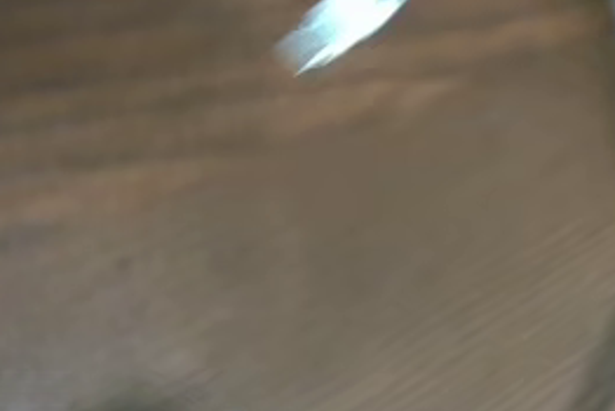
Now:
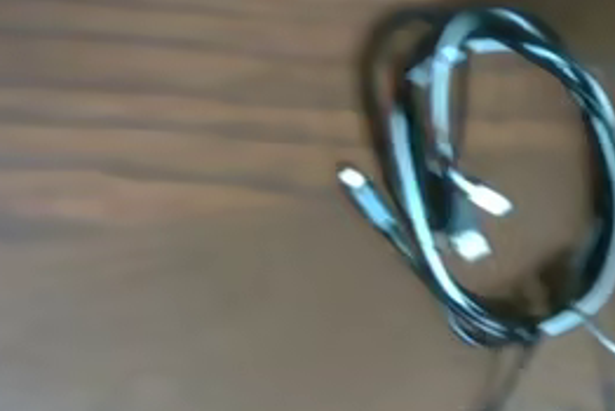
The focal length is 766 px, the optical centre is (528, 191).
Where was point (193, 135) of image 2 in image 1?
[149, 111]
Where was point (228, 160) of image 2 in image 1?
[194, 129]
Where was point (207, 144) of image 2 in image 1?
[166, 117]
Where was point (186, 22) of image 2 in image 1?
out of view
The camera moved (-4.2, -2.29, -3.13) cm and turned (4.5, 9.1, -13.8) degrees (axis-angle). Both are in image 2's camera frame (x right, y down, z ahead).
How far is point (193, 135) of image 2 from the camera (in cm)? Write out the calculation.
Same point in image 1: (149, 111)
Lens distortion: small
With the camera's turn undone = (149, 111) rotated by (-4.5, -9.1, 13.8) degrees = (16, 55)
Shift in x = 16 - 193 = -177 px
Pixels from centre = 16 - 528 = -512 px
Depth = (focal length × move right - pixels from centre × move ahead) / shift = (766 × (-4.2) - (-512) × (-3.13)) / (-177) = (-3217.2 - 1602.56) / (-177) = -4819.76 / (-177) = 27.2 cm
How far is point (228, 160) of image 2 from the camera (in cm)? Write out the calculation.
Same point in image 1: (194, 129)
Lens distortion: small
With the camera's turn undone = (194, 129) rotated by (-4.5, -9.1, 13.8) degrees = (62, 87)
Shift in x = 62 - 228 = -166 px
Pixels from centre = 62 - 528 = -466 px
Depth = (focal length × move right - pixels from centre × move ahead) / shift = (766 × (-4.2) - (-466) × (-3.13)) / (-166) = (-3217.2 - 1458.58) / (-166) = -4675.78 / (-166) = 28.2 cm
